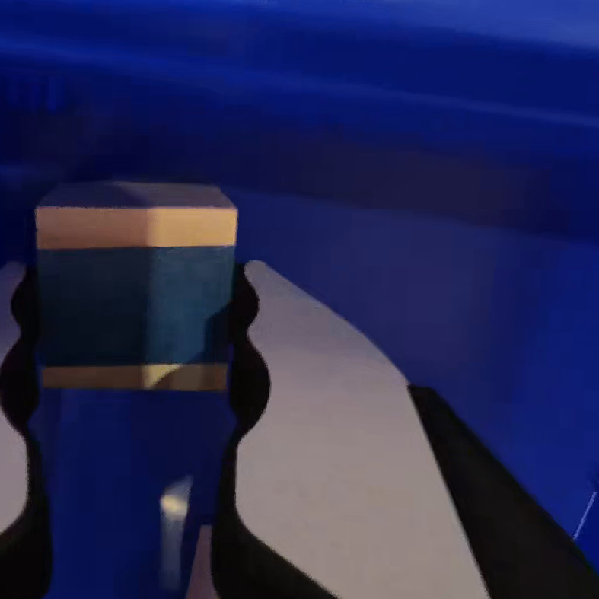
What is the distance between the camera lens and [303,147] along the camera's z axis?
157 mm

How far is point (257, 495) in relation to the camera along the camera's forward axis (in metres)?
0.075

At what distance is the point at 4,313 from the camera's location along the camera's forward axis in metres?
0.097

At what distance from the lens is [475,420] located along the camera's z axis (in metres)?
0.194

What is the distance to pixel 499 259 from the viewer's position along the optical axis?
17.9cm

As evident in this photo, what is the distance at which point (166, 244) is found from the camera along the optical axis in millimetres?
117

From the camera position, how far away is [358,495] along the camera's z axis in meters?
0.079

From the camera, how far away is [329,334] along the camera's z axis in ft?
0.355
